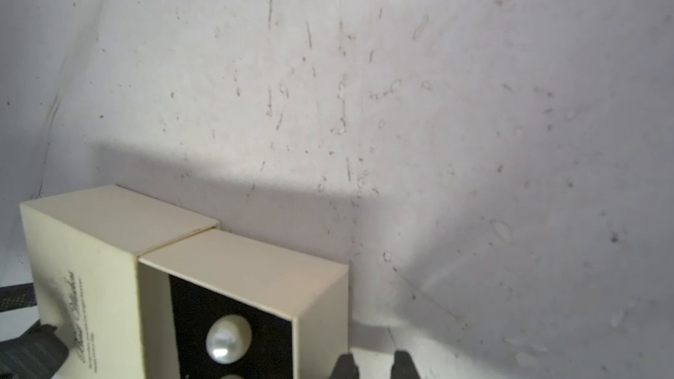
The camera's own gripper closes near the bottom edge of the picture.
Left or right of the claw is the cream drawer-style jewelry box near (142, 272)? left
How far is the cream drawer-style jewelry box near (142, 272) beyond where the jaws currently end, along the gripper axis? about 30 millimeters
